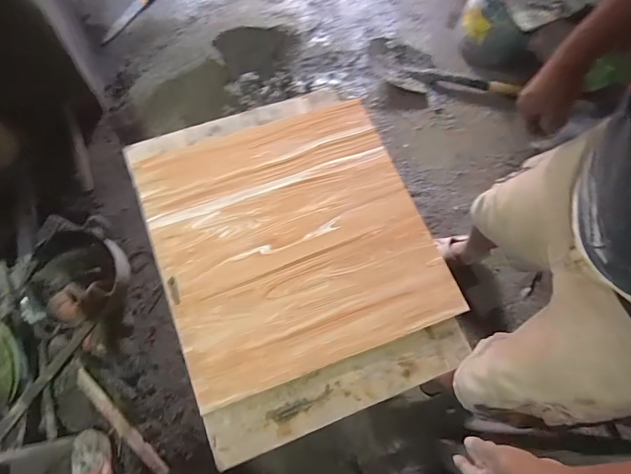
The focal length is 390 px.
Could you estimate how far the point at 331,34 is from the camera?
1.806m

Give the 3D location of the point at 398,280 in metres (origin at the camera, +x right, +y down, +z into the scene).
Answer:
(0.191, 0.102, 0.918)

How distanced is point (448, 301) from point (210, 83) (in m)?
1.094

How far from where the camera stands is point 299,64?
1.664 metres

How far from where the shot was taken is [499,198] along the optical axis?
80.8cm

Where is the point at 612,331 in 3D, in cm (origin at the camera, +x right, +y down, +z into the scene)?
(37.9, 12.3, 52.3)

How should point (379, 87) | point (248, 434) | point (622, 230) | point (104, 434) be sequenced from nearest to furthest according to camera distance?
point (622, 230), point (248, 434), point (104, 434), point (379, 87)

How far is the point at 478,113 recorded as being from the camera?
1707 mm

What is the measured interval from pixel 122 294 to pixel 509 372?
1091mm

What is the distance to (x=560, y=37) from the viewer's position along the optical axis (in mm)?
1746

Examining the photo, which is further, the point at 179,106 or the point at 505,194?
the point at 179,106

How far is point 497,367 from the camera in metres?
0.691

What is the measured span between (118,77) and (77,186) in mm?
477

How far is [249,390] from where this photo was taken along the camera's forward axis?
2.581 ft

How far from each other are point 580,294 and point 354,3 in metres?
1.821

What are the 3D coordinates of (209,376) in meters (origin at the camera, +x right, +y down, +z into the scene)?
(-0.223, 0.293, 0.789)

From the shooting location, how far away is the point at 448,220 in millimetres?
1458

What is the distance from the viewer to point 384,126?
1612mm

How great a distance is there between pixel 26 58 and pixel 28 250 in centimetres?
63.4

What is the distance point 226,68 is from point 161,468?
132.1 cm

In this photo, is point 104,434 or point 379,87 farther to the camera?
point 379,87

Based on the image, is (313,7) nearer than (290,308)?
No

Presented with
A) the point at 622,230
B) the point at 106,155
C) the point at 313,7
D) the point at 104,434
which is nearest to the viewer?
the point at 622,230
